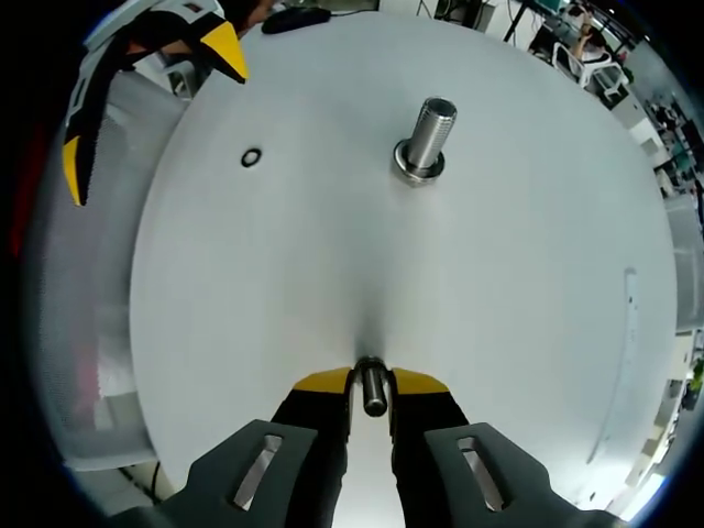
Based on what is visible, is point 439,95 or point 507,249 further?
point 439,95

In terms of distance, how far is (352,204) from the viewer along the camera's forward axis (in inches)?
6.06

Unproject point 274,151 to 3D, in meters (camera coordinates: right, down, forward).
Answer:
(-0.068, -0.094, 0.161)

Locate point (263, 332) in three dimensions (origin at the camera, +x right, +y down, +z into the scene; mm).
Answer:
(-64, 42, 141)

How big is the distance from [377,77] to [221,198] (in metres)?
0.188

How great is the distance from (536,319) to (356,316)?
0.140m

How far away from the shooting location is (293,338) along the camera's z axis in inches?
5.53

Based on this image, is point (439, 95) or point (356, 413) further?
point (439, 95)

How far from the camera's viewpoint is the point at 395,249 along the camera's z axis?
0.149 m

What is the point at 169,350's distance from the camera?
138 mm

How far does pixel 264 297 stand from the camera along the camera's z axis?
5.69 inches

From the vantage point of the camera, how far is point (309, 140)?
0.533 feet

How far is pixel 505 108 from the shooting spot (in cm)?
17.5

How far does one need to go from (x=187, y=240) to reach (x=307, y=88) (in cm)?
17.8

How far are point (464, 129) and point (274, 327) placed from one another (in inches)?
8.73

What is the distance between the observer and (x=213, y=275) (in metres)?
0.147
